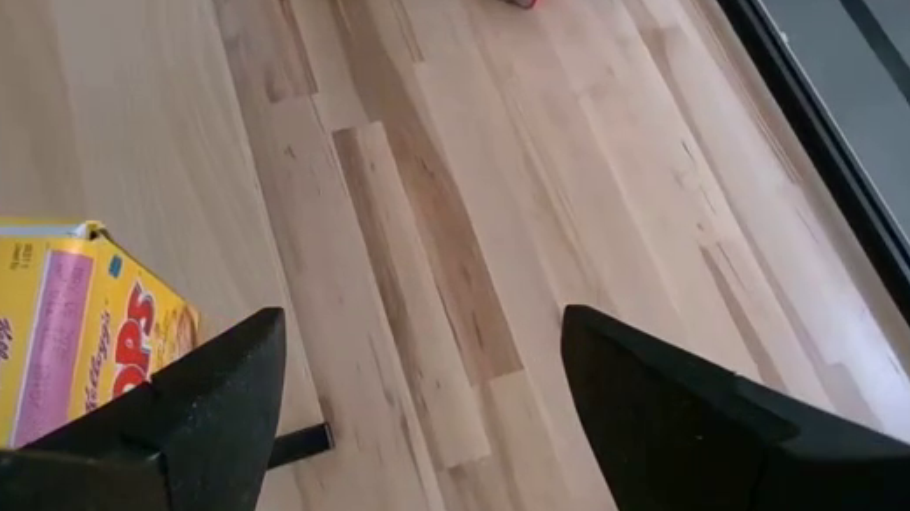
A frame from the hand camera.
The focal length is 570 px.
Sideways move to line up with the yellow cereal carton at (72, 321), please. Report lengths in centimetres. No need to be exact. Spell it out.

left by ten centimetres

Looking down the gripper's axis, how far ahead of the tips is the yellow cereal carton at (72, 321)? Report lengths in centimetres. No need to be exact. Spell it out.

four centimetres

